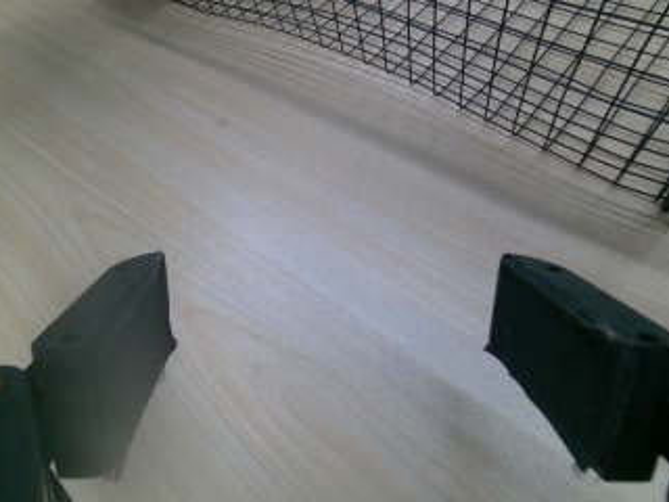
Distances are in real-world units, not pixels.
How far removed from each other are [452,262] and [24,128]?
0.816ft

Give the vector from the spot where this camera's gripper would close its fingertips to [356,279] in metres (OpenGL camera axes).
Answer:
(0.010, -0.004, -0.057)

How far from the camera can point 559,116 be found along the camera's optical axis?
19.1cm

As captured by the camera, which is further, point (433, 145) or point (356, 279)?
point (433, 145)

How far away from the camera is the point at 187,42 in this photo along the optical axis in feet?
0.853

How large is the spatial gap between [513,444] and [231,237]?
0.408ft

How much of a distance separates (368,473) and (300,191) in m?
0.111

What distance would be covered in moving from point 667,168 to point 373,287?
114 mm

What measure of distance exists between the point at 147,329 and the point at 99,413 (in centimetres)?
2.1

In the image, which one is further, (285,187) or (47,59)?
(47,59)

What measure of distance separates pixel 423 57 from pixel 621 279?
0.428 ft

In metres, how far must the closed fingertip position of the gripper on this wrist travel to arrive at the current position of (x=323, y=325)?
0.055

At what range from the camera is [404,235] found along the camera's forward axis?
17.6 cm

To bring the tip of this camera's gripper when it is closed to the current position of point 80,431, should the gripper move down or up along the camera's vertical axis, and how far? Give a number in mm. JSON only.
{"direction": "down", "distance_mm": 20}

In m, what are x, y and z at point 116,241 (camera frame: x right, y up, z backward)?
(-0.098, 0.004, -0.195)

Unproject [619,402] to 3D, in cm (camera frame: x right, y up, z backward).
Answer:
(4.3, -2.3, -7.3)

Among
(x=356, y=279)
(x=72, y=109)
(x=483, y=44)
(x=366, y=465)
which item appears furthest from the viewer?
(x=72, y=109)

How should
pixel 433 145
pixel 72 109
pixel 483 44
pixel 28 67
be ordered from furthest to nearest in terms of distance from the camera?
pixel 28 67, pixel 72 109, pixel 483 44, pixel 433 145

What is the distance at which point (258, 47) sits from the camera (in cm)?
24.6

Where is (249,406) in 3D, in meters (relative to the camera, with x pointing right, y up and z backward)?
(-0.029, -0.053, -0.152)

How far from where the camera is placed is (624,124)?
0.608 feet

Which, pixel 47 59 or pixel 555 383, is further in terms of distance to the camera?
pixel 47 59

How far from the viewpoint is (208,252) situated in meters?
0.186

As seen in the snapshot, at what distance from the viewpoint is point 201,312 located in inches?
6.78

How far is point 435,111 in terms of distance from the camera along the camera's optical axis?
0.667 ft

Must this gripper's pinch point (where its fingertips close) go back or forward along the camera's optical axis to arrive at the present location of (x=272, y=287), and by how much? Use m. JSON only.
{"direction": "forward", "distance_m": 0.061}

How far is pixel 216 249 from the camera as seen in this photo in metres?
0.186
